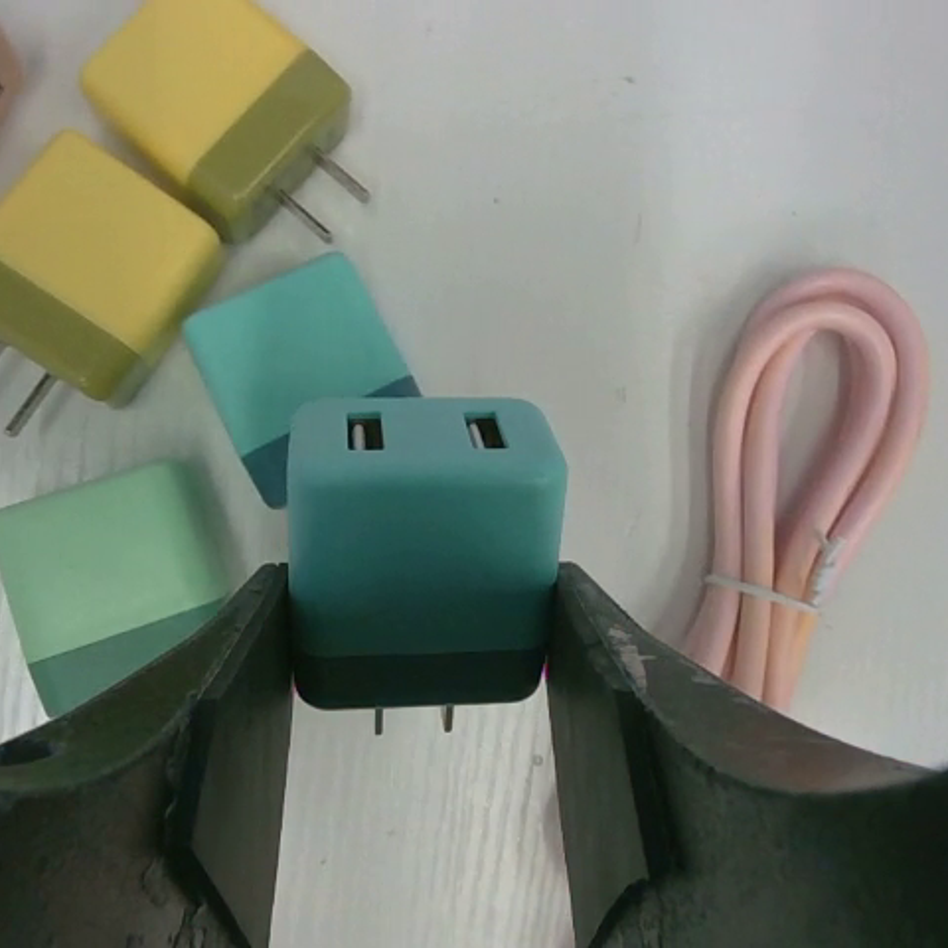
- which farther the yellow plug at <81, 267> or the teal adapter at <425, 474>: yellow plug
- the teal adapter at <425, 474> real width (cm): 3.8
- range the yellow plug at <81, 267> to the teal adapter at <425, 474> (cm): 10.1
